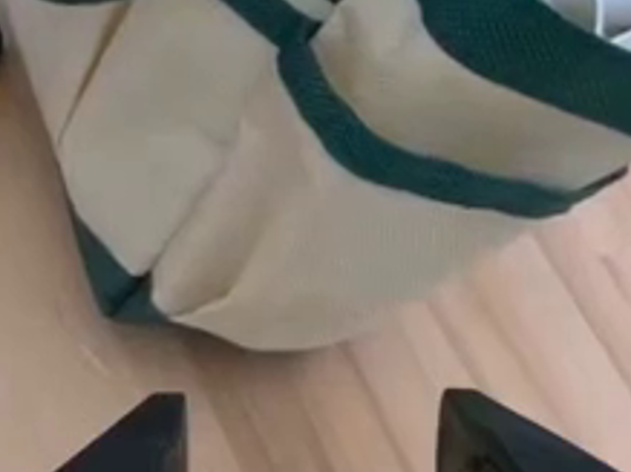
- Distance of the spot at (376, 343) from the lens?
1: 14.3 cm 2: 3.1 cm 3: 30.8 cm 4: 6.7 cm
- 3
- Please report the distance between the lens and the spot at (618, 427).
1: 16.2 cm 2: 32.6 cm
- 2
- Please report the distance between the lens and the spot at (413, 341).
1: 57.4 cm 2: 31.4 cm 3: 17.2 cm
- 2
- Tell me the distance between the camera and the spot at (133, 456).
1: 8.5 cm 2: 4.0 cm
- 1
